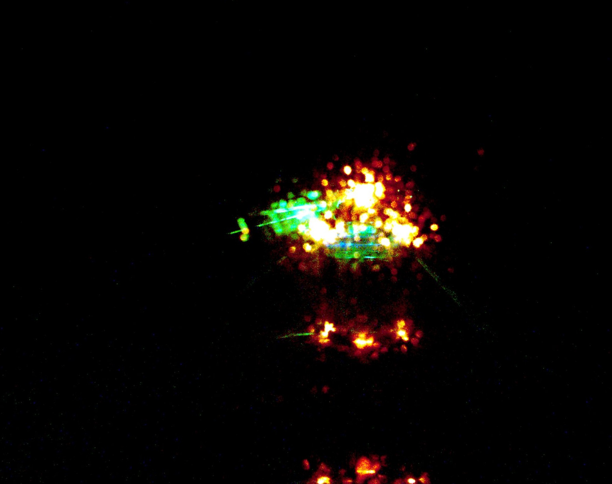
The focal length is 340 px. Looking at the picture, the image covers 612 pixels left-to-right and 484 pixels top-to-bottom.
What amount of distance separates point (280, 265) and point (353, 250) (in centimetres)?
236

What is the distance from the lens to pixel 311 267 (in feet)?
26.4

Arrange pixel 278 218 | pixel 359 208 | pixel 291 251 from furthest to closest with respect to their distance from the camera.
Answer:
pixel 278 218 → pixel 291 251 → pixel 359 208

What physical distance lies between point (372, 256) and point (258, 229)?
14673mm

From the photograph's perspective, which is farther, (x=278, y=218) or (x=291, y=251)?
(x=278, y=218)

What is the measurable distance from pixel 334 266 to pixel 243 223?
46.6ft

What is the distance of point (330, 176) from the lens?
6446 mm

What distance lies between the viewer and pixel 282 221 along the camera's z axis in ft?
87.0

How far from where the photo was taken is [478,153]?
23.5 metres

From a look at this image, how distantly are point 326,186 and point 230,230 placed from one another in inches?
403

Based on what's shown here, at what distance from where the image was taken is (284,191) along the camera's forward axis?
30458 mm

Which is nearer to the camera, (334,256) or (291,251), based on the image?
(334,256)

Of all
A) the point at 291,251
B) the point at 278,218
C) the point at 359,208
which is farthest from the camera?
the point at 278,218

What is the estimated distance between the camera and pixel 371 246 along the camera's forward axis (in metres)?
6.40

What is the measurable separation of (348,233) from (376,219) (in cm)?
60

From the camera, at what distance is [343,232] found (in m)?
6.55

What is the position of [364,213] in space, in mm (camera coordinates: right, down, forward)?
(1110, -527, 6425)

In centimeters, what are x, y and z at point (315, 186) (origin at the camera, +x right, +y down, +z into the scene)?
(18, -104, 647)

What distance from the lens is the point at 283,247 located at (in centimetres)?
1105

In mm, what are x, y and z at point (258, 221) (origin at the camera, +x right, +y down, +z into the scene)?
(-2830, -1249, 21059)

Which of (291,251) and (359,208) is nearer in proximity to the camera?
(359,208)

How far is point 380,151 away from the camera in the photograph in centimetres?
606

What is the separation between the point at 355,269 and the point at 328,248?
0.64 meters
